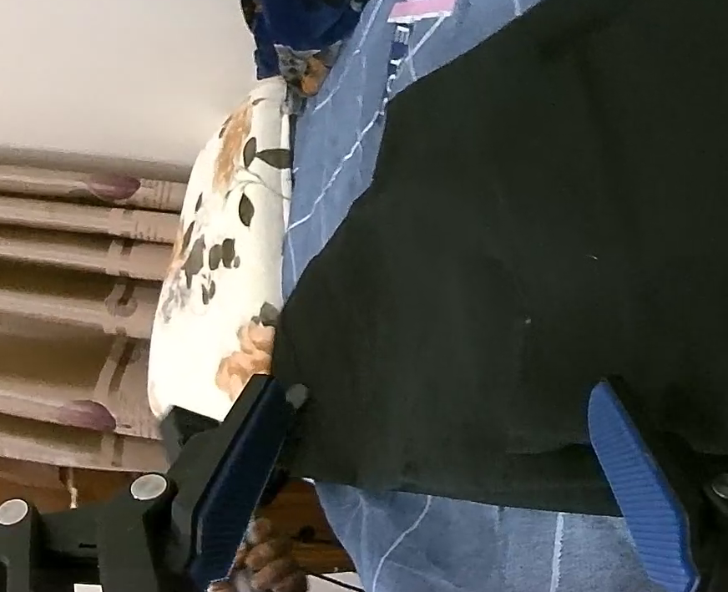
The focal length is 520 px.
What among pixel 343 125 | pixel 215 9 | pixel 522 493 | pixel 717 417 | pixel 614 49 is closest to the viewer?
pixel 717 417

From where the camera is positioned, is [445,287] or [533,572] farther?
[445,287]

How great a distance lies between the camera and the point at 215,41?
0.774 meters

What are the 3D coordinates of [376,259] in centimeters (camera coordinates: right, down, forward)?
(0.8, -2.3, 31.8)

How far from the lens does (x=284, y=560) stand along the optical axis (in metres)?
0.393

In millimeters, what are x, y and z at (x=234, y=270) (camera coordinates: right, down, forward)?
(-200, -37, 771)

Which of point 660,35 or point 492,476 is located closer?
point 660,35

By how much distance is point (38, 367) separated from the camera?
0.939 metres

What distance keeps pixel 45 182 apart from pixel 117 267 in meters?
0.295

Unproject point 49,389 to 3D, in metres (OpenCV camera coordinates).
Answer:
(-0.653, 0.205, 0.907)

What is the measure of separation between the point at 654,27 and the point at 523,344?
119mm

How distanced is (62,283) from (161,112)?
1.407ft

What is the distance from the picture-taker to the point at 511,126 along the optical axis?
19.3cm

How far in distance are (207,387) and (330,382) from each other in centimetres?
47.1

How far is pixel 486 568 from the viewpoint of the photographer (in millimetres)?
183

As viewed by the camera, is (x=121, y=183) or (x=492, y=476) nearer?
(x=492, y=476)

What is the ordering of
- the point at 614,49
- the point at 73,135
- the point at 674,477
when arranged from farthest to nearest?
the point at 73,135 → the point at 614,49 → the point at 674,477

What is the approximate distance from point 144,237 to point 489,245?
3.393 ft

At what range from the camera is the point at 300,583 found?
1.272 ft

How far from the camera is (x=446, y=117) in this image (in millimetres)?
242

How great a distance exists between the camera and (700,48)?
0.107 metres

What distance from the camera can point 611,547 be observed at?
130 mm

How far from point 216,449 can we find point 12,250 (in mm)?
1150
